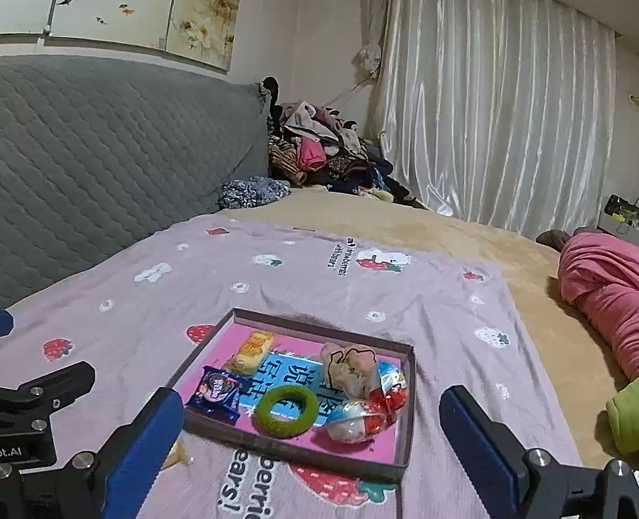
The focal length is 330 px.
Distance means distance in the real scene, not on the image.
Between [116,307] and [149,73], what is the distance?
33.38 inches

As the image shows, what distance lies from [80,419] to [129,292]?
325mm

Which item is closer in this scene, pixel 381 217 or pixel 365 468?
pixel 365 468

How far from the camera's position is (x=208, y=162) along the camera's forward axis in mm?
1239

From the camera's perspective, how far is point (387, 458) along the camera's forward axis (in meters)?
0.317

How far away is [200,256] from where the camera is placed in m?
0.755

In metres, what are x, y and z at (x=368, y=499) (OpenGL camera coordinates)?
(0.053, -0.244, -0.268)

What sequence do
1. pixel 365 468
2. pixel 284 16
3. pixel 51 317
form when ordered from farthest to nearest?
pixel 284 16, pixel 51 317, pixel 365 468

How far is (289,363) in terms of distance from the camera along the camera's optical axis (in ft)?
1.519

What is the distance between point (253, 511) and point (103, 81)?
103.8cm

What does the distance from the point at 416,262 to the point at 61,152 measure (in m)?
0.981

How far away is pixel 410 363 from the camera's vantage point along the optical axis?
1.518 ft

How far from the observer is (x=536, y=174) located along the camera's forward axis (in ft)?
7.410

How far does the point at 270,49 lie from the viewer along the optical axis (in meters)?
2.056

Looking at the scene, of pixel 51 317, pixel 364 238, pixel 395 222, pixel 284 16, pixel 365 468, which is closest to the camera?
pixel 365 468

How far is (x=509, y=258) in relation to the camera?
1.084 m

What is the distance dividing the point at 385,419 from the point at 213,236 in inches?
27.82

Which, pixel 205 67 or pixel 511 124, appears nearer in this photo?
pixel 205 67

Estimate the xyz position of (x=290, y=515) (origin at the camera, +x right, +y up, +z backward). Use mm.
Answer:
(-27, -243, -241)

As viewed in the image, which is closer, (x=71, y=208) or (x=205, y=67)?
(x=71, y=208)

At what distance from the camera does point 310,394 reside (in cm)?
38.1

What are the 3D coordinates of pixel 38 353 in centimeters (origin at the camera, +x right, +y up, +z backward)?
(-44.7, -13.3, -35.9)

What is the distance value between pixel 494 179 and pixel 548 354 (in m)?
2.223
